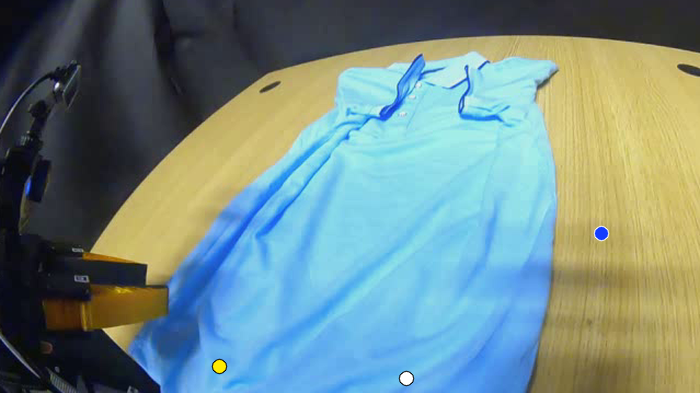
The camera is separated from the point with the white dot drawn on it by 16.1 centimeters.
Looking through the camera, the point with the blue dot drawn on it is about 18.4 centimeters away.
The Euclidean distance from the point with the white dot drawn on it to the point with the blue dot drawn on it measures 16.2 centimeters.
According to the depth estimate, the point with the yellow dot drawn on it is 21.7 centimeters from the camera.
